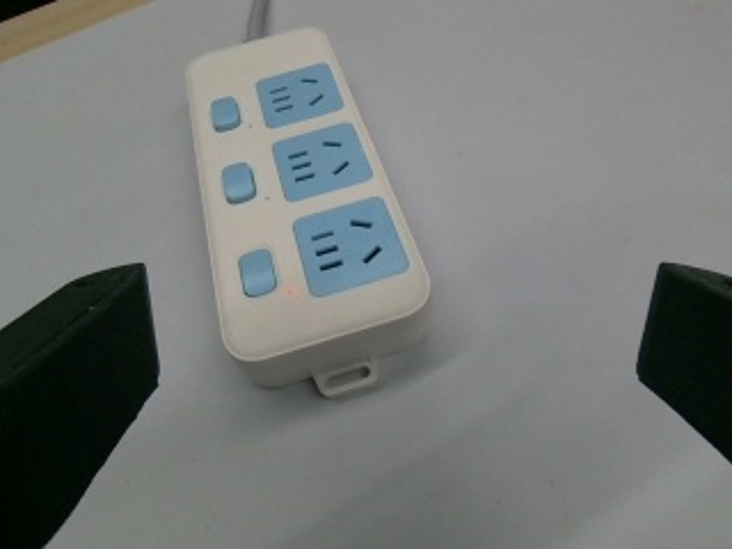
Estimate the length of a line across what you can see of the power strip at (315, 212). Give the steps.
Real size: about 6.8 cm
Edge pixels: (209, 238), (391, 195)
Size in the image = sqrt((391 - 209)^2 + (238 - 195)^2) = 187 px
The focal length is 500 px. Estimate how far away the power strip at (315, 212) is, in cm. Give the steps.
Depth = focal length * real size / size in the image = 500 * 6.8 / 187 = 18.2 cm
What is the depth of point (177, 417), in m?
0.177
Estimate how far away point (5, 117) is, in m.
0.277
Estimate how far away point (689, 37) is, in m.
0.245
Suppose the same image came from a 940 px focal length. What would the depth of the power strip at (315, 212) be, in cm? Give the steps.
Depth = focal length * real size / size in the image = 940 * 6.8 / 187 = 34.2 cm
